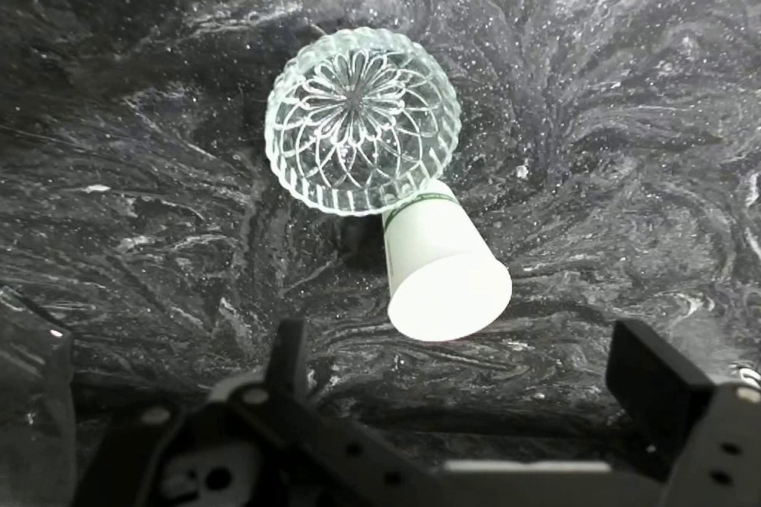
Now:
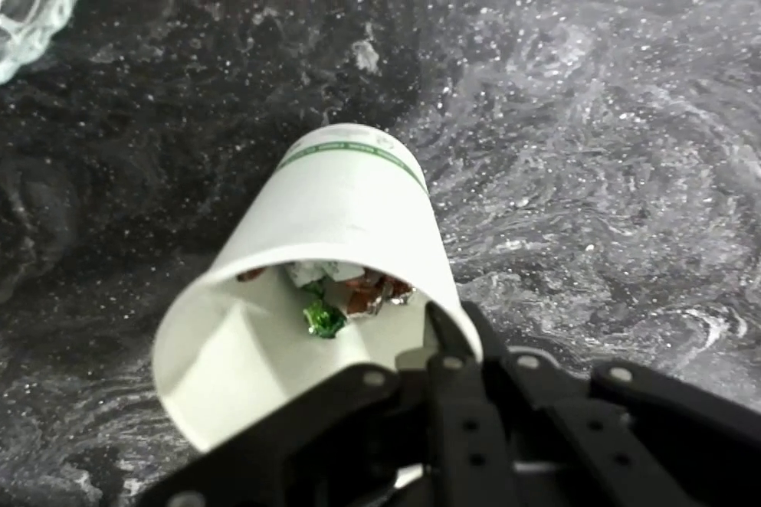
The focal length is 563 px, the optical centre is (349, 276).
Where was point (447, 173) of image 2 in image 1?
[551, 222]
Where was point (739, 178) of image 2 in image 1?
[713, 225]
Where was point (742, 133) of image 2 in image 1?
[715, 203]
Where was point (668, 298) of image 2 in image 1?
[666, 286]
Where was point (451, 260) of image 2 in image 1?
[543, 264]
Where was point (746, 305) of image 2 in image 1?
[714, 292]
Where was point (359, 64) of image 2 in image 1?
[518, 175]
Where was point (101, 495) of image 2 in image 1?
[317, 385]
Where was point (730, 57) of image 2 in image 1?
[710, 169]
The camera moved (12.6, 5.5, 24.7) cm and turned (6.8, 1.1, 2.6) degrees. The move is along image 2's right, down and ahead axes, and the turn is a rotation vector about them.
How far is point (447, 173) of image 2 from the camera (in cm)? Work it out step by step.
In image 1: (551, 222)
Lens distortion: small
Without the rotation = (551, 222) rotated by (-6.8, -1.1, -2.6) degrees = (537, 280)
Shift in y = 280 - 173 = 107 px
Pixels from centre = 280 - 276 = 4 px
Depth = (focal length * move down - pixels from centre * move ahead) / shift = (563 * 5.5 - 4 * 24.7) / 107 = (3096.5 - 98.8) / 107 = 2997.7 / 107 = 28.0 cm
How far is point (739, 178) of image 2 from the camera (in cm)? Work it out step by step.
In image 1: (713, 225)
Lens distortion: small
Without the rotation = (713, 225) rotated by (-6.8, -1.1, -2.6) degrees = (695, 276)
Shift in y = 276 - 178 = 98 px
Pixels from centre = 276 - 276 = 0 px
Depth = (focal length * move down - pixels from centre * move ahead) / shift = (563 * 5.5 - 0 * 24.7) / 98 = (3096.5 - 0) / 98 = 3096.5 / 98 = 31.6 cm
